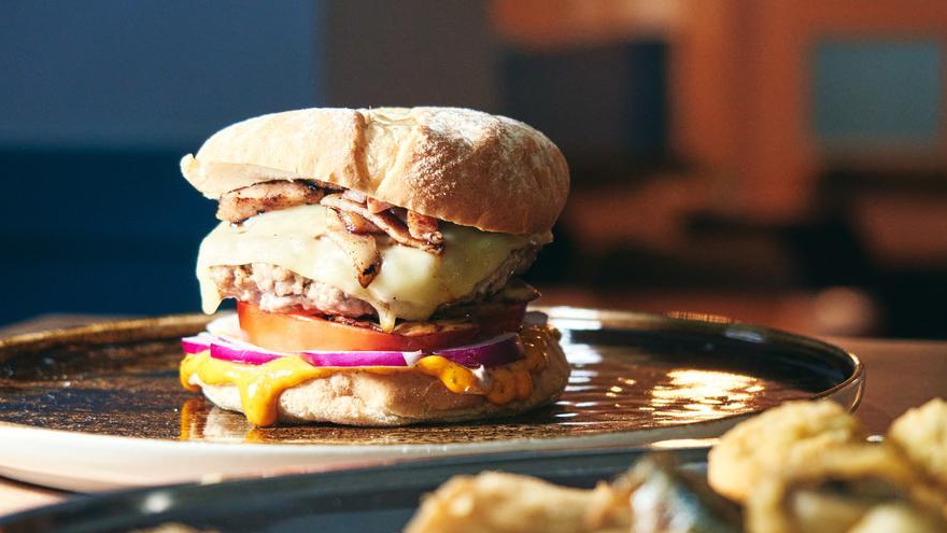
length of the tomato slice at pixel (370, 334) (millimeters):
81
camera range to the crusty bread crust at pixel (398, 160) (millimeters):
678
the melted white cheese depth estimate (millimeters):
686
